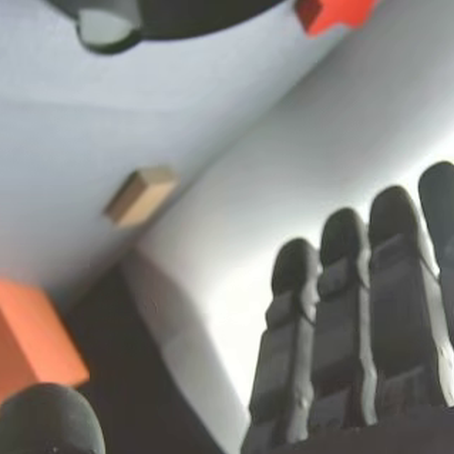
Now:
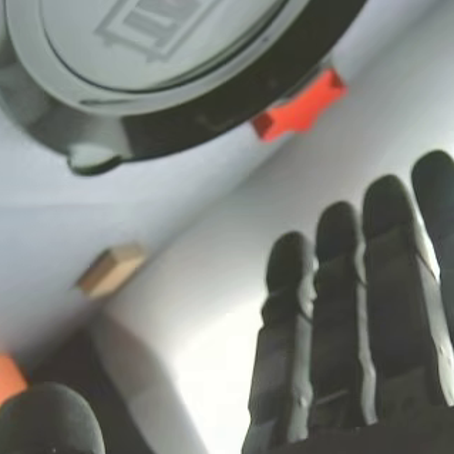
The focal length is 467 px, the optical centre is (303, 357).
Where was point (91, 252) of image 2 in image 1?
[119, 173]
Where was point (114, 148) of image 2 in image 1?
[132, 18]
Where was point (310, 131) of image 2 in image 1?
[364, 34]
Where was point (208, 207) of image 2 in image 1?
[246, 127]
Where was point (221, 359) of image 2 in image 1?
[255, 301]
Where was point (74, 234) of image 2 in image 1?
[98, 146]
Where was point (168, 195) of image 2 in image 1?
[201, 106]
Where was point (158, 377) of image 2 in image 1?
[191, 320]
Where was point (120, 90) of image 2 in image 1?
out of view
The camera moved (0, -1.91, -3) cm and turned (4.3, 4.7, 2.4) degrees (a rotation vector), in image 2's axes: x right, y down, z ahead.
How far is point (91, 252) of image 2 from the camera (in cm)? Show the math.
Match in image 1: (119, 173)
Lens distortion: small
With the camera's turn undone = (119, 173) rotated by (-4.3, -4.7, -2.4) degrees = (72, 215)
Shift in y = 215 − 252 = -37 px
Pixels from centre = 215 − 357 = -142 px
Depth = (focal length × move down − pixels from centre × move ahead) ÷ shift = (467 × (-1.91) − (-142) × (-3)) ÷ (-37) = (-891.97 − 426) ÷ (-37) = -1317.97 ÷ (-37) = 35.6 cm
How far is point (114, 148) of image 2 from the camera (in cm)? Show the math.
Match in image 1: (132, 18)
Lens distortion: small
With the camera's turn undone = (132, 18) rotated by (-4.3, -4.7, -2.4) degrees = (84, 66)
Shift in y = 66 − 148 = -82 px
Pixels from centre = 66 − 357 = -291 px
Depth = (focal length × move down − pixels from centre × move ahead) ÷ shift = (467 × (-1.91) − (-291) × (-3)) ÷ (-82) = (-891.97 − 873) ÷ (-82) = -1764.97 ÷ (-82) = 21.5 cm
